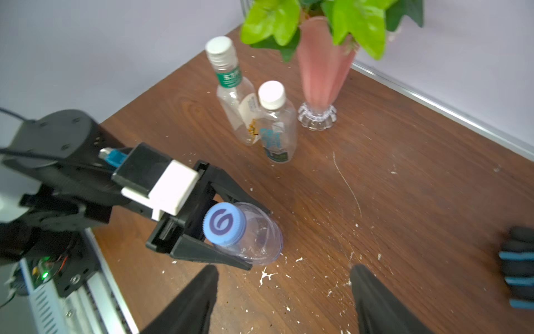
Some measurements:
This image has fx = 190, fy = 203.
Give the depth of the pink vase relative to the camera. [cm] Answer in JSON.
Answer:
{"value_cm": 27.8}
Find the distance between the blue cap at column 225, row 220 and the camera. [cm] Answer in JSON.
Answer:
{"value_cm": 16.0}
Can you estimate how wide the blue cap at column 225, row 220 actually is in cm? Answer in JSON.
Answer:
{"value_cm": 3.7}
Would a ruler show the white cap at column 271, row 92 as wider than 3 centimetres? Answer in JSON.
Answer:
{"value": true}
